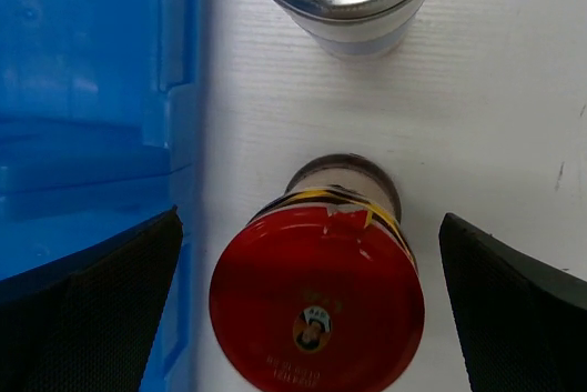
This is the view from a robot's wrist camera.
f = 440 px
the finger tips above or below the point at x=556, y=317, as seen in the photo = above
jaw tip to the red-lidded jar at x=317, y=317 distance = 0.03 m
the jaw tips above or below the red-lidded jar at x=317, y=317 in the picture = above
